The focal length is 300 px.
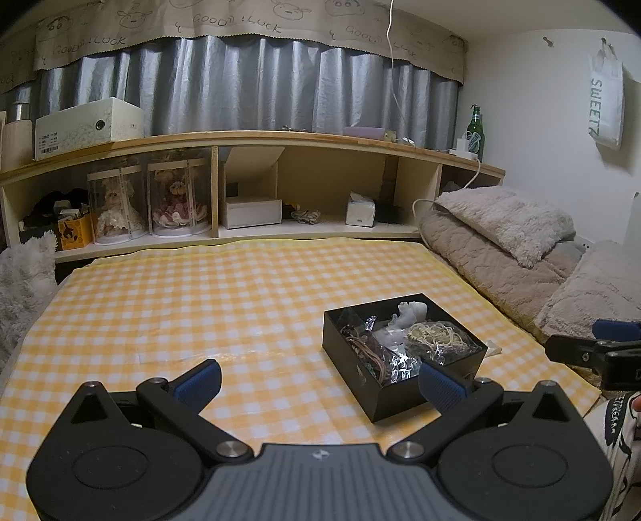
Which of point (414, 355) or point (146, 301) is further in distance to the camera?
point (146, 301)

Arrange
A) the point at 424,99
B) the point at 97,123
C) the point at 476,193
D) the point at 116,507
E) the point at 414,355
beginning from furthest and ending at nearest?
the point at 424,99 → the point at 476,193 → the point at 97,123 → the point at 414,355 → the point at 116,507

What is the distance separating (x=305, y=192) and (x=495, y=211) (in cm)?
64.5

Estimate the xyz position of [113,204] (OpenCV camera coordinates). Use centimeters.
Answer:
(-59.9, -25.4, 69.0)

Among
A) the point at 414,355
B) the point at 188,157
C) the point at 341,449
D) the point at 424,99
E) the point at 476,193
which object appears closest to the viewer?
the point at 341,449

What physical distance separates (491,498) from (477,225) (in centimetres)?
86.5

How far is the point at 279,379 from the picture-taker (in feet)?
1.376

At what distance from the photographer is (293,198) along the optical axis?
1.030 meters

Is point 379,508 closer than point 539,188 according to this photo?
Yes

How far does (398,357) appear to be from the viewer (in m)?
0.416

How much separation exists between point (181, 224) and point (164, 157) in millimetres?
202

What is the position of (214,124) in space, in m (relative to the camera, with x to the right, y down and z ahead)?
(-0.369, -0.592, 0.887)

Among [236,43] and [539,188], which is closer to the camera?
[236,43]

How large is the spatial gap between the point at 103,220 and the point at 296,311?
648mm

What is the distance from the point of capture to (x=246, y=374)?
41.6cm

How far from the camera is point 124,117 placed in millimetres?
579

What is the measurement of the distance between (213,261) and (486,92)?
128.6cm

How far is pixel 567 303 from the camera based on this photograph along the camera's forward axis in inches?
18.76

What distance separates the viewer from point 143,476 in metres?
0.045

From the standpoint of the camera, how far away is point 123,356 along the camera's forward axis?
15.31 inches

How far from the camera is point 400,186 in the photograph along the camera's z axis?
3.623ft

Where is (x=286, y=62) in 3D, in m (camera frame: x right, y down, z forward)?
(-0.121, -0.836, 0.849)

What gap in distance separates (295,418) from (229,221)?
2.113 ft
